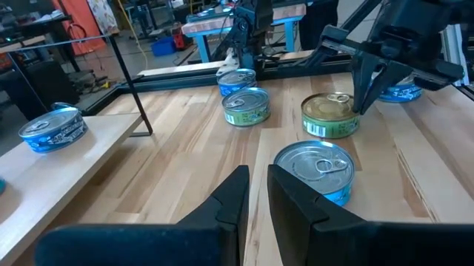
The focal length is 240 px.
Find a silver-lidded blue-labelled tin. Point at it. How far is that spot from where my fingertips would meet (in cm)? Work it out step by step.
Where the fingertips would meet: pixel (260, 177), depth ~ 11.0 cm
Silver-lidded blue-labelled tin: pixel (315, 171), depth ~ 25.6 cm
Forward = object depth - fingertip depth = 25.6 - 11.0 = 14.6 cm
Right of the fingertips ~ 7.2 cm
Down from the fingertips ~ 2.0 cm
Total distance = sqrt(forward**2 + right**2 + down**2) = sqrt(14.6**2 + 7.2**2 + 2.0**2) = 16.4 cm
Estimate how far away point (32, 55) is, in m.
3.089
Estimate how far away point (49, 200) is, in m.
0.271
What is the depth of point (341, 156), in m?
0.266
